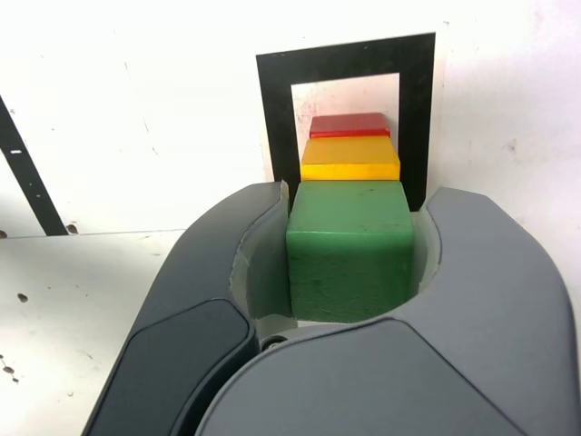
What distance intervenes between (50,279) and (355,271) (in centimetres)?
29.6

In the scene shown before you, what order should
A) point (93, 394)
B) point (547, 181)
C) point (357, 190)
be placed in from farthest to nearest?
1. point (93, 394)
2. point (547, 181)
3. point (357, 190)

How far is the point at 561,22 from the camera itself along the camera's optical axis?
178 millimetres

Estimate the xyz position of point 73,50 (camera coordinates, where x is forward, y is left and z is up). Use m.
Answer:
(0.209, 0.127, 0.100)

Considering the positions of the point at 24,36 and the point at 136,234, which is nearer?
the point at 24,36

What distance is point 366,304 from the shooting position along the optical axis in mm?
116

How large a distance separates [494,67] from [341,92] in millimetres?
82

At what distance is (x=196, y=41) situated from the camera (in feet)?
0.655

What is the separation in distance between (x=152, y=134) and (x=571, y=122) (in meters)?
0.250

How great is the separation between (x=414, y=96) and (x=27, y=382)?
0.465m

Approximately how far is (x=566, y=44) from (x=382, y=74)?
0.093m

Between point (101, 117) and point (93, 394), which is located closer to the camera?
point (101, 117)

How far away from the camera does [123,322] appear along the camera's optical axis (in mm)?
317

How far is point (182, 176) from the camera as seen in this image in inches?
9.49

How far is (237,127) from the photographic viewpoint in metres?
0.221

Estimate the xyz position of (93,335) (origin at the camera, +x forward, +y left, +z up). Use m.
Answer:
(0.330, 0.182, -0.110)

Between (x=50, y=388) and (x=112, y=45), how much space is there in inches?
14.44

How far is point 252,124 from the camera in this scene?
0.719 feet

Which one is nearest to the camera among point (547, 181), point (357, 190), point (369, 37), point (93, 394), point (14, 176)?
point (357, 190)

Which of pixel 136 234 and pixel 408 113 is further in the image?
pixel 136 234

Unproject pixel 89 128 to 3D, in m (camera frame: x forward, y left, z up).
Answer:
(0.231, 0.131, 0.059)

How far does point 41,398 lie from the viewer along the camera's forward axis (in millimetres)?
390

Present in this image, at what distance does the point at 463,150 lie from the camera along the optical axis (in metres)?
0.213
